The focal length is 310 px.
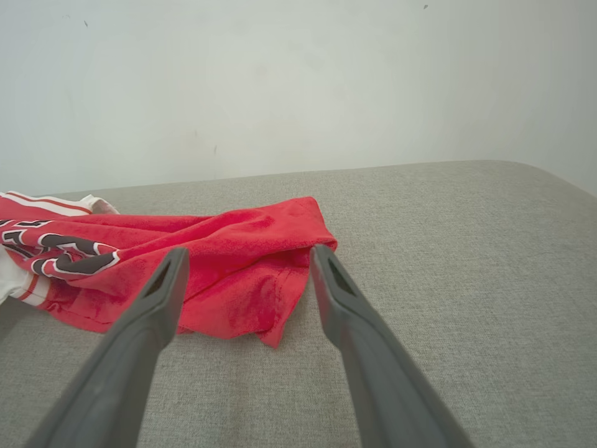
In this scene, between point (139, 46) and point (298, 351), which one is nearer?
point (298, 351)

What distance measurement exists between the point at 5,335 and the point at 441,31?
719 millimetres

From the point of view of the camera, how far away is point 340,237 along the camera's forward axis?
0.949 feet

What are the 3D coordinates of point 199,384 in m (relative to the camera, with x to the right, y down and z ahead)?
(-0.059, 0.098, 0.171)

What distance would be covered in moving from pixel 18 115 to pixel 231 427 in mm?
767

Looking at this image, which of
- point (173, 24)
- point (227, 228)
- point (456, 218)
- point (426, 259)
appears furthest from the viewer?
point (173, 24)

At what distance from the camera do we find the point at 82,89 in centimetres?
55.8

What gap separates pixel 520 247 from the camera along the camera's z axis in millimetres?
273

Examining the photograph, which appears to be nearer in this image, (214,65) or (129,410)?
(129,410)

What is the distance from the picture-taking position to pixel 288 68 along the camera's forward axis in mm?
568

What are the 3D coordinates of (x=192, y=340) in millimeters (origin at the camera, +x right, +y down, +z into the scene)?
(-72, 80, 196)

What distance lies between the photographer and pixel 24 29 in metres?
0.50

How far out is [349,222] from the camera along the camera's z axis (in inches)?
12.25

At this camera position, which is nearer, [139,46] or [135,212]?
[135,212]

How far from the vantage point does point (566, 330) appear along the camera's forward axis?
202 mm

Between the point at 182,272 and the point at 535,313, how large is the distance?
9.17 inches

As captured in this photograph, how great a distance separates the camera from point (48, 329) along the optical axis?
202 millimetres

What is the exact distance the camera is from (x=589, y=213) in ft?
1.09

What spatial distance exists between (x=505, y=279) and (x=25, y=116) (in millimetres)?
841

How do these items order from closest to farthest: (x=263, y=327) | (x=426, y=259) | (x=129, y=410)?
1. (x=129, y=410)
2. (x=263, y=327)
3. (x=426, y=259)

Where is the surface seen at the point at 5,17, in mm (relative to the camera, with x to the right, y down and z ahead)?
(-532, -383, 492)

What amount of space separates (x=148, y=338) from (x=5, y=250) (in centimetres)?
25.1

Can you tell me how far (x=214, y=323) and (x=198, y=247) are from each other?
2.03 inches
